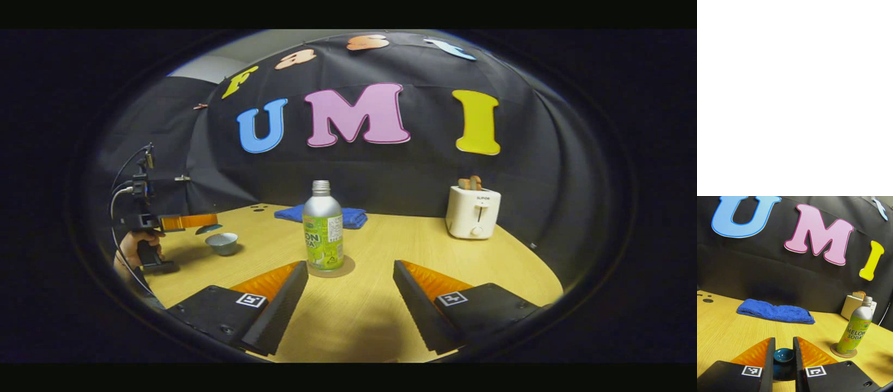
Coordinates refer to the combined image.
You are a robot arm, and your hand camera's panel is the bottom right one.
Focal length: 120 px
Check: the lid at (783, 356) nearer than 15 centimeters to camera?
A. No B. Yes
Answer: B
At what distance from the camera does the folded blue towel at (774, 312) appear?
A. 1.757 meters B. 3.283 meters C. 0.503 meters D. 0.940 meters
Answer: C
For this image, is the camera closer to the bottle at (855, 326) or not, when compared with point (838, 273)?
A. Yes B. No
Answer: A
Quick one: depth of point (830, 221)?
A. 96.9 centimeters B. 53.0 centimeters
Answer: B
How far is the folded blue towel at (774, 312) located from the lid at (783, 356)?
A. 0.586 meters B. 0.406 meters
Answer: B
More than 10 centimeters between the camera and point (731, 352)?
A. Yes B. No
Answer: A
